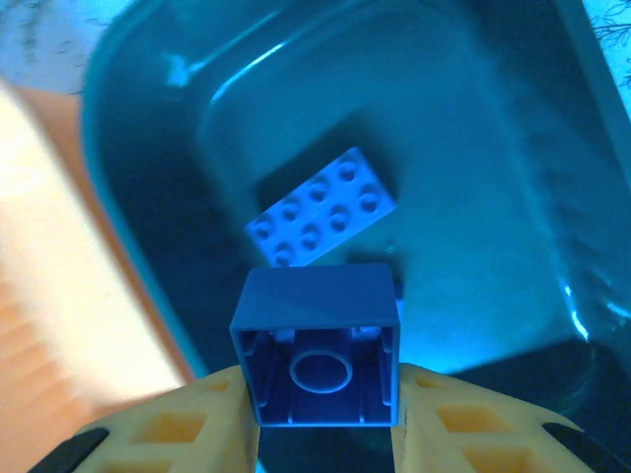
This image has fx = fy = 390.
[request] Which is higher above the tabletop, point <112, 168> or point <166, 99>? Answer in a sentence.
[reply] It's point <112, 168>.
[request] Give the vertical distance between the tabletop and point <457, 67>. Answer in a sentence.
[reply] Its height is 0 centimeters.
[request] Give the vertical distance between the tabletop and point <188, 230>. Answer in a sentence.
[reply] Its height is 3 centimeters.
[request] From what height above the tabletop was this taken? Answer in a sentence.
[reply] The camera is at 19 centimeters.
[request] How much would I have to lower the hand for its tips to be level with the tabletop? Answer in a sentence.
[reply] The tips are 11 centimeters up.
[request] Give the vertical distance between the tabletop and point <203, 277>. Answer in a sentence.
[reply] Its height is 3 centimeters.
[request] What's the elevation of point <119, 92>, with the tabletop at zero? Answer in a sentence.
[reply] Its height is 5 centimeters.
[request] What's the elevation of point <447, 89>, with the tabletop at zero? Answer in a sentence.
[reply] It's 0 centimeters up.
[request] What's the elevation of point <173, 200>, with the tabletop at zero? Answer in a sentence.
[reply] Its height is 3 centimeters.
